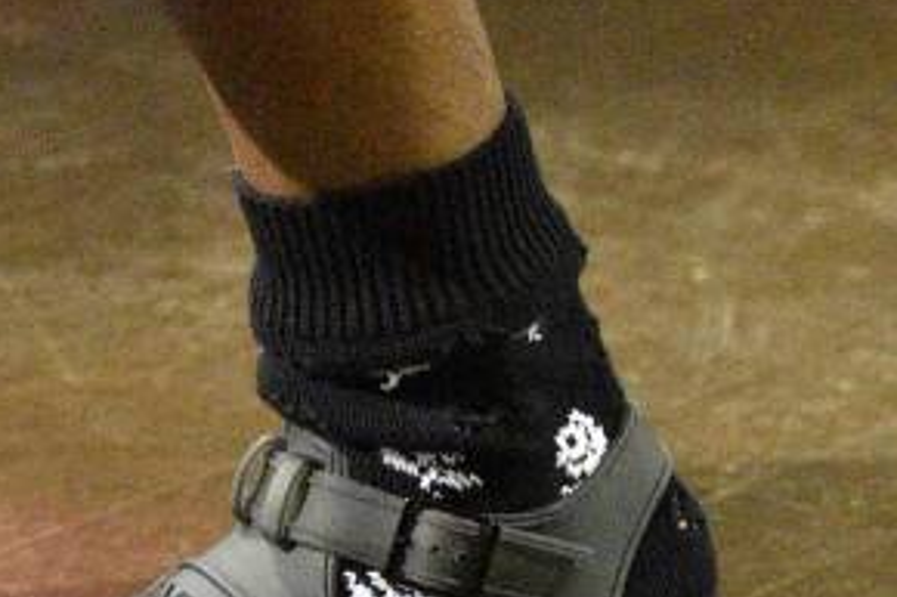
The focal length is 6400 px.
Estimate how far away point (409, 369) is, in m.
1.68
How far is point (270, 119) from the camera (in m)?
1.65
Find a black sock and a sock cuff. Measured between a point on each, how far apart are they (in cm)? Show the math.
Black sock: at (459, 357), depth ≈ 167.7 cm
Sock cuff: at (409, 255), depth ≈ 166.1 cm
Offset in the image plane ≈ 3.0 cm
Depth offset = 167.7 - 166.1 = 1.6 cm
Distance = √(offset in the image plane² + depth offset²) = √(3.0² + 1.6²) = 3.4 cm
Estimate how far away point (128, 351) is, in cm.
209.2
